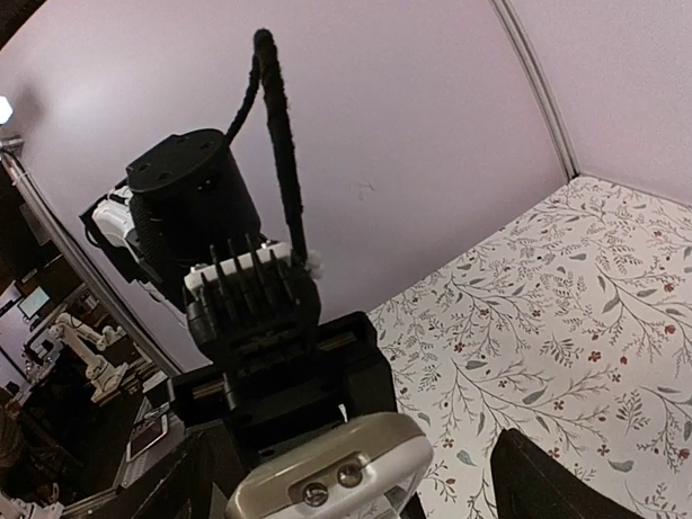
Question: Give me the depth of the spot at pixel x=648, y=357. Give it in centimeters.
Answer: 34.0 centimeters

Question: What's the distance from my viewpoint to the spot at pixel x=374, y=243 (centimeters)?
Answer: 78.0 centimeters

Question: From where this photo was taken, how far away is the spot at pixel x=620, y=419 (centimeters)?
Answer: 30.9 centimeters

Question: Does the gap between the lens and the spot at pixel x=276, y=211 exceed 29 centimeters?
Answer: yes

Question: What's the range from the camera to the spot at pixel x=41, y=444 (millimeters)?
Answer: 2304 millimeters

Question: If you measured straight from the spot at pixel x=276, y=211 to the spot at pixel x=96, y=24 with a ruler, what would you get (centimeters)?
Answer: 53.6 centimeters

